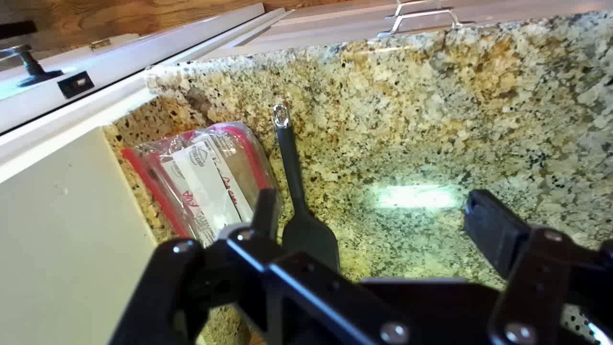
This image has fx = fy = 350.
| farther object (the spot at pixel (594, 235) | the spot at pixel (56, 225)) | the spot at pixel (594, 235) |
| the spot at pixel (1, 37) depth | 114.6 cm |
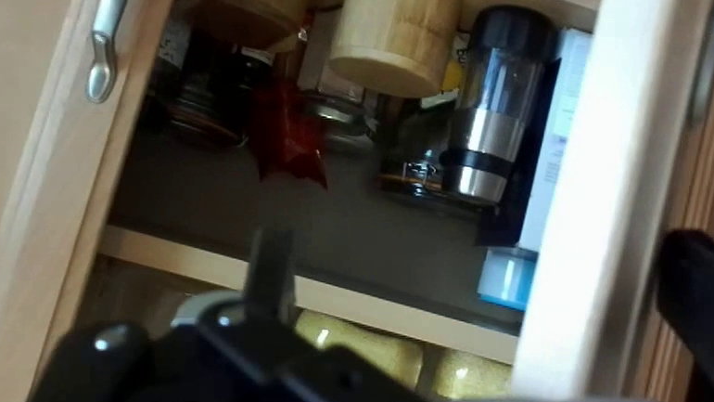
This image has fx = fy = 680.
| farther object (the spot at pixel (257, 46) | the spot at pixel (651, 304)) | the spot at pixel (257, 46) |
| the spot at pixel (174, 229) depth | 69.4 cm |
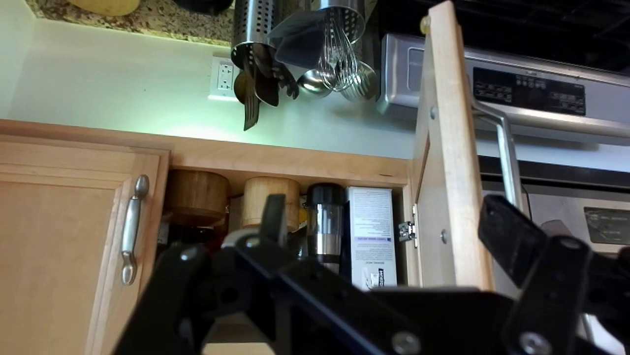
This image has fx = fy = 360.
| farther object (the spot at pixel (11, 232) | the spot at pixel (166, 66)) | the spot at pixel (166, 66) |
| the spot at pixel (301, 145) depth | 87.2 cm |
